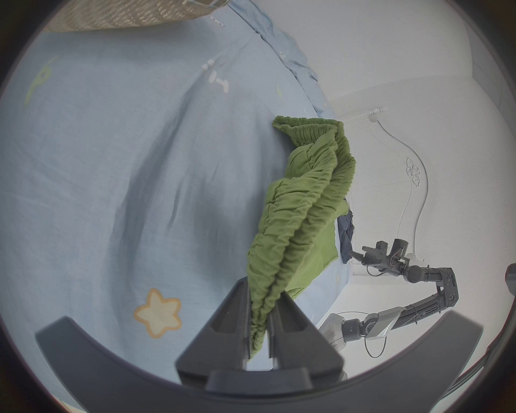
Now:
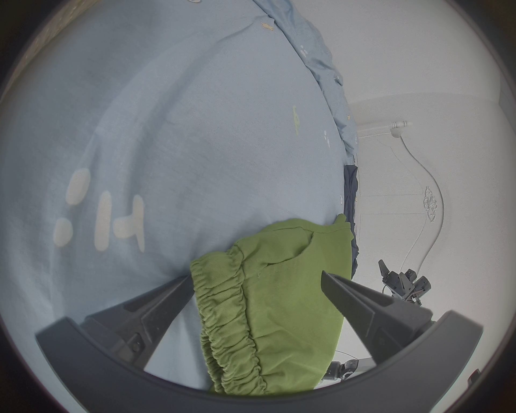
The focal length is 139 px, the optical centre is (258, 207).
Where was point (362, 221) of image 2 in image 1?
[353, 197]
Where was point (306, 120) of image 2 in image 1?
[287, 95]
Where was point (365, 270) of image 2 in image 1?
[363, 240]
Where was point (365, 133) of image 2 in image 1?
[345, 123]
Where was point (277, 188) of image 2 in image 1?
[273, 113]
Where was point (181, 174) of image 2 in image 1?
[237, 85]
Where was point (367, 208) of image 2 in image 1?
[355, 185]
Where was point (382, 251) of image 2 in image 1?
[375, 219]
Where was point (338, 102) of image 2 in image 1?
[314, 92]
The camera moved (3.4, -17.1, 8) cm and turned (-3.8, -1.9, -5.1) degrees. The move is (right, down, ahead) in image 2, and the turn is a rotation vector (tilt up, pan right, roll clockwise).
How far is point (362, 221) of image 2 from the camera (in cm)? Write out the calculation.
In image 1: (353, 197)
Lens distortion: too large to triangulate
Depth by eye ≈ 80.9 cm
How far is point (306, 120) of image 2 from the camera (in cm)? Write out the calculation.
In image 1: (287, 95)
Lens distortion: too large to triangulate
Depth by eye ≈ 21.9 cm
